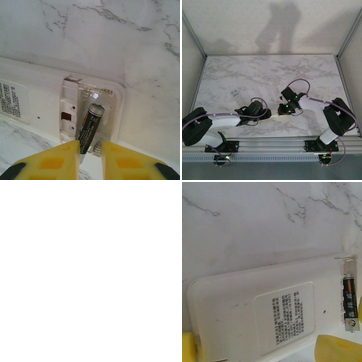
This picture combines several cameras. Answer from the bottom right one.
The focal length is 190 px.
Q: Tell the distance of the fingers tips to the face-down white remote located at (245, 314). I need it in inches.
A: 0.7 inches
